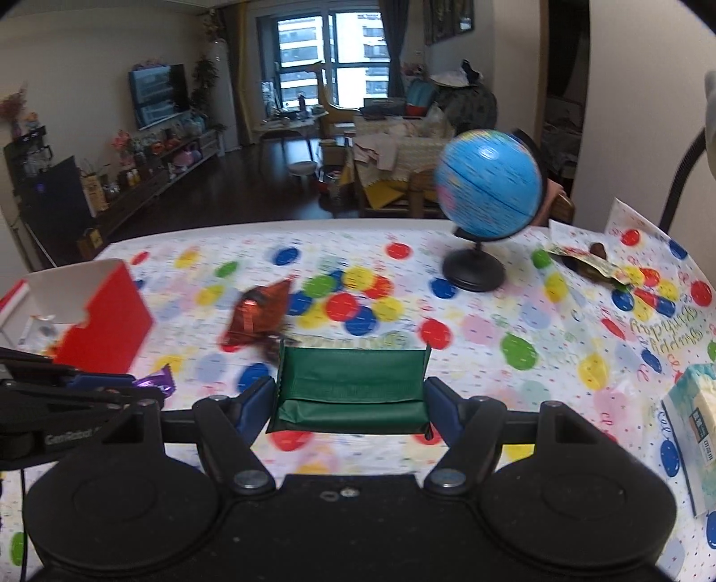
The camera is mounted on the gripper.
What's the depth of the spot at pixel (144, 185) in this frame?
247.4 cm
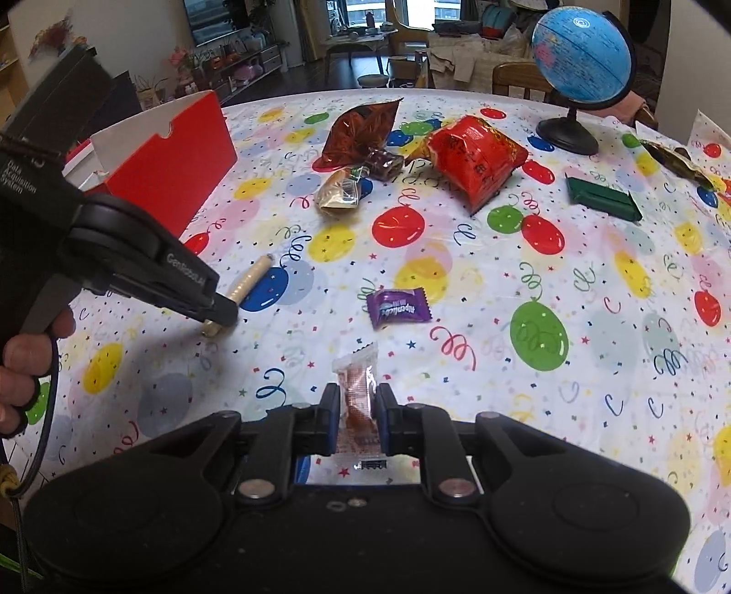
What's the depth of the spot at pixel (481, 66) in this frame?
138.7 cm
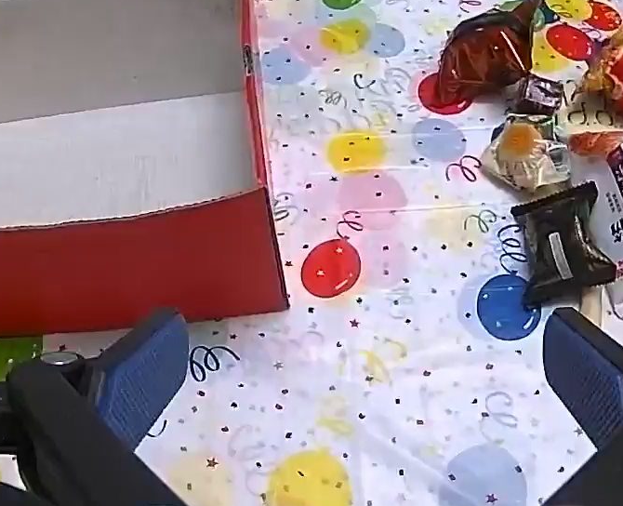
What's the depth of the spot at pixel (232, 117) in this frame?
49.9 cm
